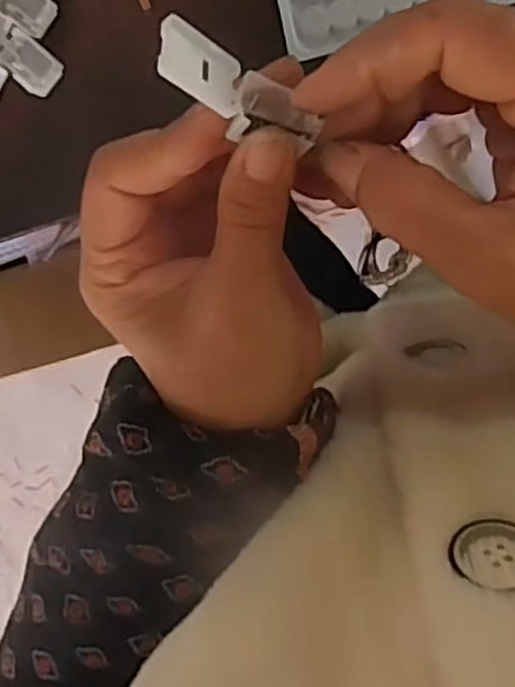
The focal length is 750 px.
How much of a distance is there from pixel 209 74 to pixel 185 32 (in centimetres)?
1.3

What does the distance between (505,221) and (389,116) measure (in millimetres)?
51

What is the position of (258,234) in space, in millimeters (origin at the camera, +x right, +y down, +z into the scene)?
(0, -33, 222)

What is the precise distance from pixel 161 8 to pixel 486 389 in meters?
0.209

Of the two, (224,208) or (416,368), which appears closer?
(224,208)

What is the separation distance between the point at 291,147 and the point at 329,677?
144 millimetres

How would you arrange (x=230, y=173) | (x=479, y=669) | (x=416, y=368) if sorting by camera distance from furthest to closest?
(x=416, y=368)
(x=230, y=173)
(x=479, y=669)

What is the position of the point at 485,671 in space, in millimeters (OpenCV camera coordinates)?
(54, 77, 190)

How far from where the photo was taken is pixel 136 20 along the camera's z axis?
31.6 cm

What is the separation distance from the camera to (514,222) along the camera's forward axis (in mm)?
194

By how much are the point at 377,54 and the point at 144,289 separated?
102 mm

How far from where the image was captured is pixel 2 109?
12.86 inches

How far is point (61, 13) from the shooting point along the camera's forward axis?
315 mm

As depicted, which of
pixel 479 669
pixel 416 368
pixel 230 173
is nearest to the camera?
pixel 479 669

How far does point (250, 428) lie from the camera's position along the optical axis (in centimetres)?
25.4

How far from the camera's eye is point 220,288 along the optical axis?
0.229 metres

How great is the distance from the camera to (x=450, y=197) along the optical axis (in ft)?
0.648

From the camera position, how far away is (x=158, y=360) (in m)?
0.247

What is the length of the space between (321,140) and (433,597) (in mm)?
130

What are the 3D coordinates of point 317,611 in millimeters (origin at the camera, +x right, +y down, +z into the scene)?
(17, 75, 226)

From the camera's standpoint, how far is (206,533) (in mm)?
261

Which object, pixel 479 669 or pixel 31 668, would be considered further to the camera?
pixel 31 668
